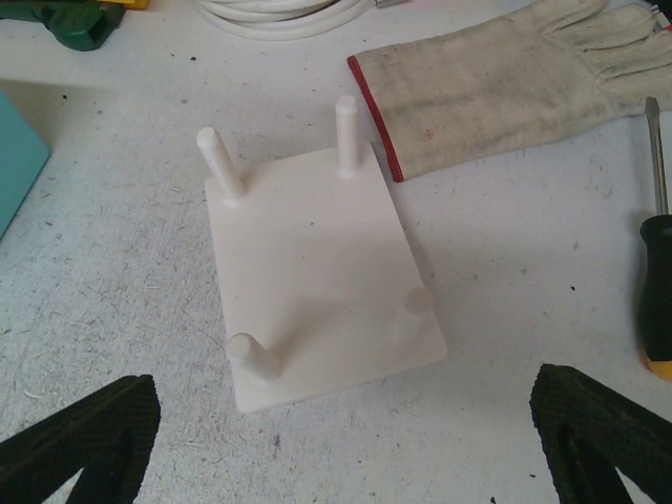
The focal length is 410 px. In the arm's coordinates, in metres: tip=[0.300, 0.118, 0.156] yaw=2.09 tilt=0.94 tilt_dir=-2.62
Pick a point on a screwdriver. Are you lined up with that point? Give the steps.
Screwdriver: pixel (654, 319)
Spot straight below the gripper: (343, 429)
Gap right in the image ≈ 0.176 m
Gap up in the image ≈ 0.055 m
Image right, in the arm's axes = (cos(yaw), sin(yaw)) = (cos(2.09), sin(2.09)) = (-0.496, 0.868)
Image up, in the arm's axes = (-sin(yaw), cos(yaw)) = (-0.868, -0.496)
Move = gap right × image right + gap up × image up = 0.176 × (-0.496, 0.868) + 0.055 × (-0.868, -0.496) = (-0.135, 0.125) m
New position = tip + move = (0.300, 0.118) + (-0.135, 0.125) = (0.165, 0.243) m
Distance to move = √((-0.135)² + 0.125²) = 0.184 m
Lined up (within 0.02 m)? 0.184 ≥ 0.02, so no
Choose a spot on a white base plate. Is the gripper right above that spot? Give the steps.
White base plate: pixel (316, 265)
Spot straight below the gripper: (343, 429)
Gap right in the image ≈ -0.015 m
Gap up in the image ≈ 0.092 m
Image right, in the arm's axes = (cos(yaw), sin(yaw)) = (cos(2.09), sin(2.09)) = (-0.496, 0.868)
Image up, in the arm's axes = (-sin(yaw), cos(yaw)) = (-0.868, -0.496)
Move = gap right × image right + gap up × image up = -0.015 × (-0.496, 0.868) + 0.092 × (-0.868, -0.496) = (-0.072, -0.059) m
New position = tip + move = (0.300, 0.118) + (-0.072, -0.059) = (0.228, 0.059) m
Distance to move = √((-0.072)² + (-0.059)²) = 0.093 m
Lined up (within 0.02 m)? 0.093 ≥ 0.02, so no
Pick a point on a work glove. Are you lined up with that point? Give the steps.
Work glove: pixel (536, 76)
Spot straight below the gripper: (343, 429)
Gap right in the image ≈ 0.146 m
Gap up in the image ≈ 0.240 m
Image right, in the arm's axes = (cos(yaw), sin(yaw)) = (cos(2.09), sin(2.09)) = (-0.496, 0.868)
Image up, in the arm's axes = (-sin(yaw), cos(yaw)) = (-0.868, -0.496)
Move = gap right × image right + gap up × image up = 0.146 × (-0.496, 0.868) + 0.240 × (-0.868, -0.496) = (-0.281, 0.008) m
New position = tip + move = (0.300, 0.118) + (-0.281, 0.008) = (0.019, 0.126) m
Distance to move = √((-0.281)² + 0.008²) = 0.281 m
Lined up (within 0.02 m)? 0.281 ≥ 0.02, so no
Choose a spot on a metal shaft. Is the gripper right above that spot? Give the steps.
Metal shaft: pixel (652, 104)
Spot straight below the gripper: (343, 429)
Gap right in the image ≈ 0.223 m
Gap up in the image ≈ 0.210 m
Image right, in the arm's axes = (cos(yaw), sin(yaw)) = (cos(2.09), sin(2.09)) = (-0.496, 0.868)
Image up, in the arm's axes = (-sin(yaw), cos(yaw)) = (-0.868, -0.496)
Move = gap right × image right + gap up × image up = 0.223 × (-0.496, 0.868) + 0.210 × (-0.868, -0.496) = (-0.293, 0.089) m
New position = tip + move = (0.300, 0.118) + (-0.293, 0.089) = (0.007, 0.207) m
Distance to move = √((-0.293)² + 0.089²) = 0.306 m
Lined up (within 0.02 m)? 0.306 ≥ 0.02, so no
